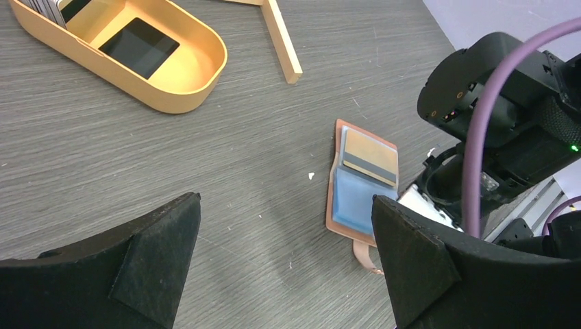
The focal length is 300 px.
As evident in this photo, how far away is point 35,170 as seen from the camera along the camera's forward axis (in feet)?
0.769

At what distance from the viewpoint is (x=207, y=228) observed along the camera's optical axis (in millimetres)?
275

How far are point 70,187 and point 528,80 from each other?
33.8cm

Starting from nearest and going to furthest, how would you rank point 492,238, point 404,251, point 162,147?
point 404,251
point 162,147
point 492,238

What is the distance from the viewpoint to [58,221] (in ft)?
0.747

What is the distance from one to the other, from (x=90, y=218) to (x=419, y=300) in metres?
0.248

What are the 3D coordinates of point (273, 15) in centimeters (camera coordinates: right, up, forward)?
(-2.2, 20.3, 39.6)

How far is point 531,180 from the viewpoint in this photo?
221mm

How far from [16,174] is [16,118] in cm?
5.0

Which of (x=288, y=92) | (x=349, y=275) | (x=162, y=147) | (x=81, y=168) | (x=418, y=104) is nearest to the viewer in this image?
(x=418, y=104)

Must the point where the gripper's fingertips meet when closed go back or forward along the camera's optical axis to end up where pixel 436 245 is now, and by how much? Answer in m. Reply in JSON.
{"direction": "back", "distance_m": 0.065}

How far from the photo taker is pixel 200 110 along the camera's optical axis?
31.9 centimetres

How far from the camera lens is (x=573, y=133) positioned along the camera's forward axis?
0.190 metres

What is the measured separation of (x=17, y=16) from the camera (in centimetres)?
25.0

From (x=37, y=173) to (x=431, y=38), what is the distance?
689 mm

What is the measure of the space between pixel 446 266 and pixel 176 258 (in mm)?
96

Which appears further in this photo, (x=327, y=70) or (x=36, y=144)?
(x=327, y=70)

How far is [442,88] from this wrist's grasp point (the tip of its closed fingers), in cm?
14.2

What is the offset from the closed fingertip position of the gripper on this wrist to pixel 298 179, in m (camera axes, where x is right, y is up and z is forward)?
(0.012, 0.003, 0.190)

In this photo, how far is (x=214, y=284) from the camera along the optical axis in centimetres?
25.9

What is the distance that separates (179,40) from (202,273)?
0.826ft

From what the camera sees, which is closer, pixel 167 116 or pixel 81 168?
pixel 81 168

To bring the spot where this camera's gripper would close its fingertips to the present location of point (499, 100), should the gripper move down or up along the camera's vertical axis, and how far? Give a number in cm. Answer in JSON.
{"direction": "up", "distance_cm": 6.1}

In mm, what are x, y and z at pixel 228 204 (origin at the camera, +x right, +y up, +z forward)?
(-61, -38, 293)

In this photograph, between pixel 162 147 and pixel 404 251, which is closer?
pixel 404 251

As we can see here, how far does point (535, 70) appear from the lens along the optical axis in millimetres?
182

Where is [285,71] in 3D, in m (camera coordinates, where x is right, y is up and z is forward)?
(-0.006, 0.125, 0.390)
